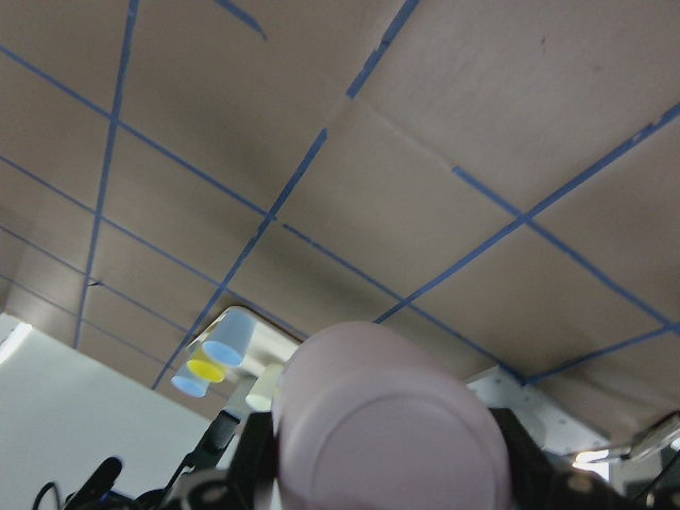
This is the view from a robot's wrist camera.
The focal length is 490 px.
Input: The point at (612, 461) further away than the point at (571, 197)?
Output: Yes
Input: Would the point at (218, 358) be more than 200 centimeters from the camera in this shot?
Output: No
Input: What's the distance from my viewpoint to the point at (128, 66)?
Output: About 57.5 centimeters
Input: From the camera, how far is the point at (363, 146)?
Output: About 55.5 centimeters
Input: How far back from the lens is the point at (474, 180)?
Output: About 54.2 centimeters
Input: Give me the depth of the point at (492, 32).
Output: About 42.5 centimeters
